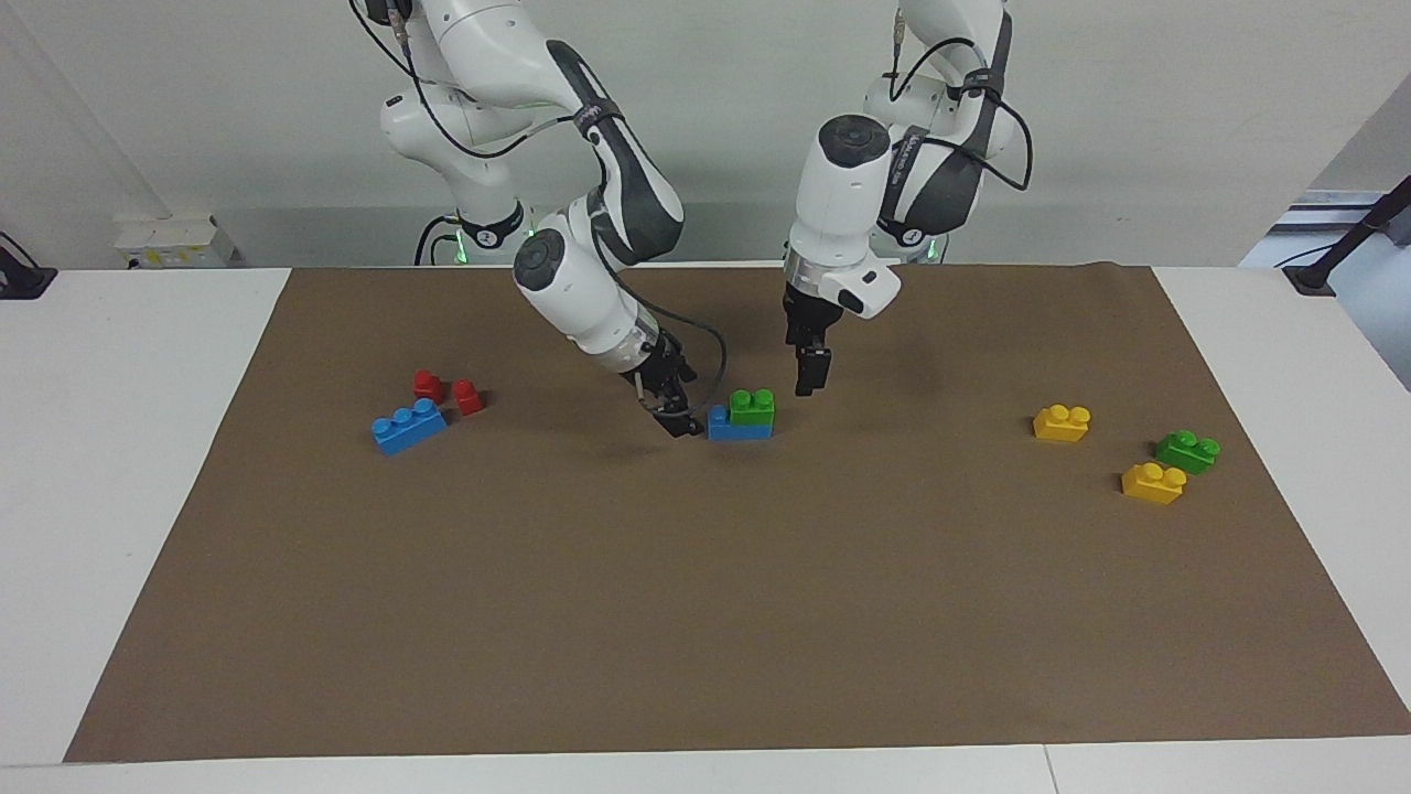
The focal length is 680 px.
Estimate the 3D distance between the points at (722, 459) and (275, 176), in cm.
153.1
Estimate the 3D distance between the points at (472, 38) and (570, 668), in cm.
73.3
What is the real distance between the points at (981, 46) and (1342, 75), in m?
1.65
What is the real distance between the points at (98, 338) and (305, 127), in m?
0.79
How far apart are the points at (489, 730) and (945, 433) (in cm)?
74.7
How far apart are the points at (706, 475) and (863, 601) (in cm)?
27.8
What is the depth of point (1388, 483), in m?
1.02
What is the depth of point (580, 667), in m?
0.84
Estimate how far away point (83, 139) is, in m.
1.65
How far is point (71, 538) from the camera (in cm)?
91.6
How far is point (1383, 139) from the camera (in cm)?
198.9
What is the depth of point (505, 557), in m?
0.92
